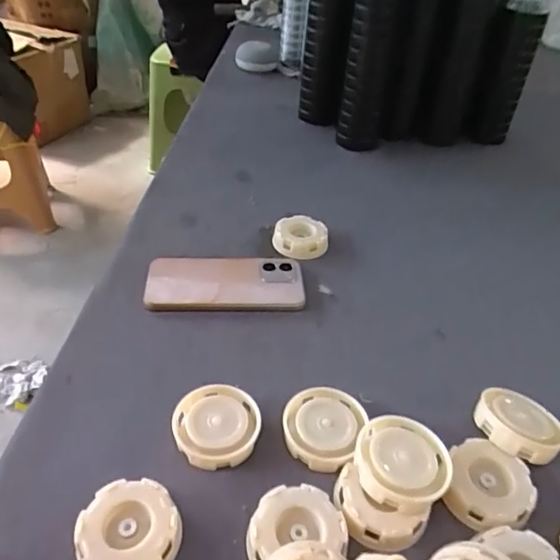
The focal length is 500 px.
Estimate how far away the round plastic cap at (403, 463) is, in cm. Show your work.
Endpoints: (353, 461), (452, 462)
True span ~ 7.1 cm
Apparent span = sqrt((452 - 353)**2 + (462 - 461)**2) = 99 px
Depth = focal length * true span / apparent span = 500 * 7.1 / 99 = 35.9 cm
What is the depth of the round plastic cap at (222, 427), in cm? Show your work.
Endpoints: (171, 426), (261, 426)
True span ~ 7.3 cm
Apparent span = 261 - 171 = 90 px
Depth = focal length * true span / apparent span = 500 * 7.3 / 90 = 40.6 cm
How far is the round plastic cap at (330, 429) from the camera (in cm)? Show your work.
Endpoints: (281, 420), (368, 420)
True span ~ 7.0 cm
Apparent span = 368 - 281 = 87 px
Depth = focal length * true span / apparent span = 500 * 7.0 / 87 = 40.2 cm
